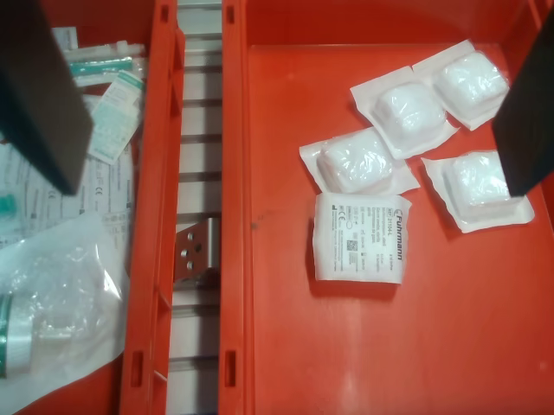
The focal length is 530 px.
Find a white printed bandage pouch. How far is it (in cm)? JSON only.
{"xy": [360, 231], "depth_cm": 41.2}
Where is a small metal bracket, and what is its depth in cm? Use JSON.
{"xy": [196, 242], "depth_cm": 40.7}
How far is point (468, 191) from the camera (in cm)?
43.7
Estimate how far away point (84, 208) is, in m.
0.432
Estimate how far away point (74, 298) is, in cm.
38.8
